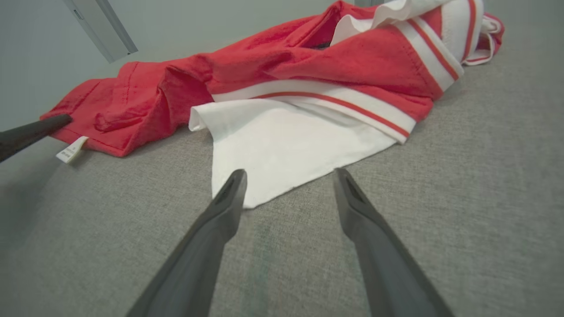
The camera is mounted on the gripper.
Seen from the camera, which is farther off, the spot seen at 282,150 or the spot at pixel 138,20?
That's the spot at pixel 138,20.
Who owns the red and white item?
I can't tell from the photo who owns it.
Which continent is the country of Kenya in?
Kenya is in Africa.
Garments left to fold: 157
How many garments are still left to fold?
There are 157 garments left to fold.
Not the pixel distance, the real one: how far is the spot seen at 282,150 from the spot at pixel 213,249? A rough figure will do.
It's about 4 inches.
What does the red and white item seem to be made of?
Fabric
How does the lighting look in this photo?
The lighting is soft and a little dim, without harsh shadows.
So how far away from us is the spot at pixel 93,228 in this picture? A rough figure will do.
It's roughly 6 inches from the lens.
